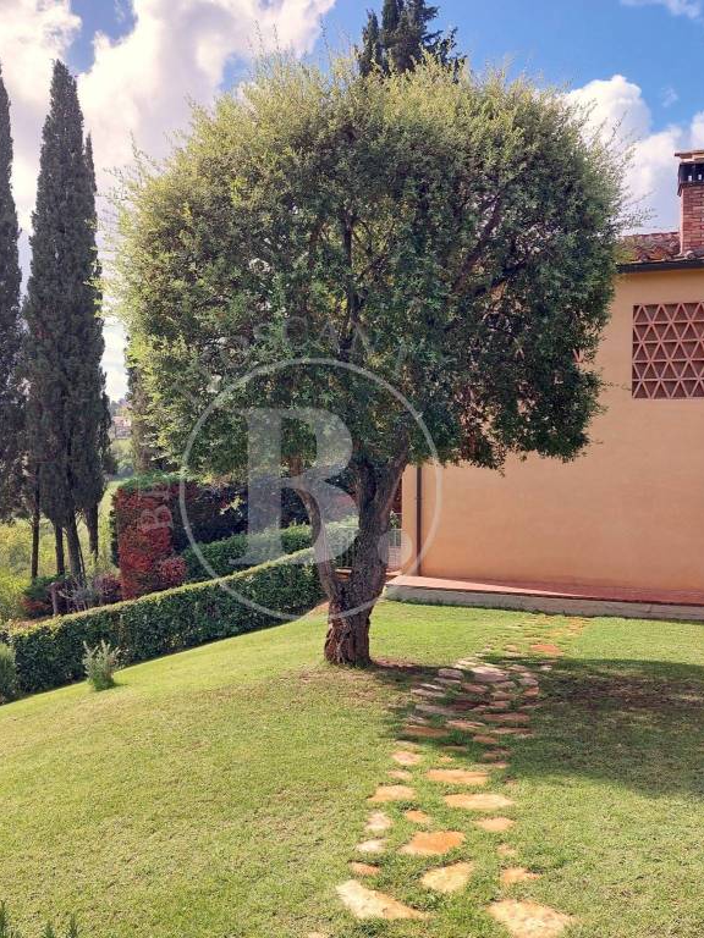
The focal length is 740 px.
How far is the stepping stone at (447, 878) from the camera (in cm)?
365.9
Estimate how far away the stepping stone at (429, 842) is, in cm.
404.7
